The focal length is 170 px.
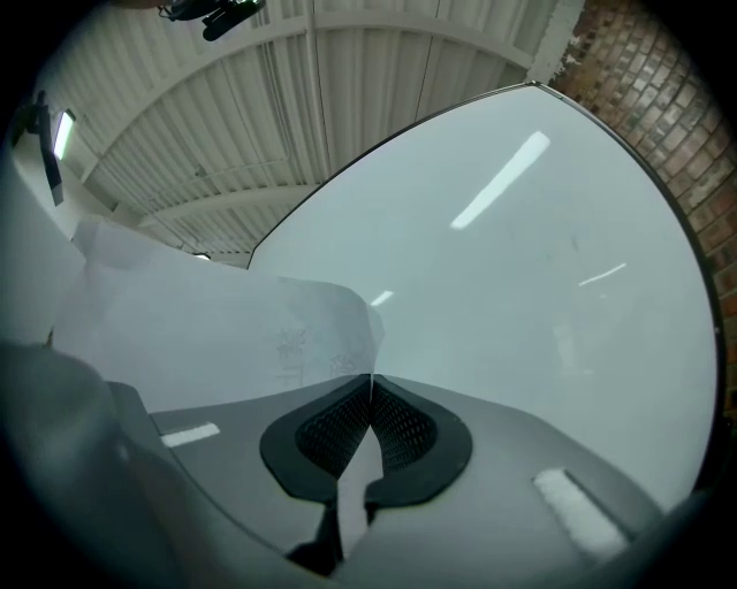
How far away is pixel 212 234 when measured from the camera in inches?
92.36

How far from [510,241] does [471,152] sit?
16.4 centimetres

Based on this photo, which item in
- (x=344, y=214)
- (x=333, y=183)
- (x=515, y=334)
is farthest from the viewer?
(x=333, y=183)

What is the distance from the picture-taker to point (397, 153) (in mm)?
298

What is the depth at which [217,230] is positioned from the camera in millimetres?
2277

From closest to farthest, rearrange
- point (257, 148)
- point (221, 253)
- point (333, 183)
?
point (333, 183) < point (257, 148) < point (221, 253)

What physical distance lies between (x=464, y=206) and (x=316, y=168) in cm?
188.6

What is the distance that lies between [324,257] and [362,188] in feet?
0.545

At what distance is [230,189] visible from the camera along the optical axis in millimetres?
1631

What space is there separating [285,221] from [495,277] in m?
0.701

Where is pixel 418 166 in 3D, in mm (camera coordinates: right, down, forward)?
(83, -211, 248)

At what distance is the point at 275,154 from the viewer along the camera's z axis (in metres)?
1.314

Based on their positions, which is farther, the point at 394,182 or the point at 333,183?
the point at 333,183

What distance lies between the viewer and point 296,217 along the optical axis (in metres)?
0.533

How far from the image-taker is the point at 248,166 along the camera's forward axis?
1392 mm

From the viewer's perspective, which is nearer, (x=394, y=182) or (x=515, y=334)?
(x=515, y=334)

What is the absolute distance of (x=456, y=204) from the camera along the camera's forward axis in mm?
186

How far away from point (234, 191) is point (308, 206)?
214.3 centimetres

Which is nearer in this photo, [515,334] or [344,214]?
[515,334]

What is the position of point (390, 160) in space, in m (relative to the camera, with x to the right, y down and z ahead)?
(0.045, -0.268, 0.303)

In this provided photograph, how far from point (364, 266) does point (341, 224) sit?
0.430 ft

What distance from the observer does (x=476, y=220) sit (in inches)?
6.53

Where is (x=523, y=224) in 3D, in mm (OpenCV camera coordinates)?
(154, -67, 133)
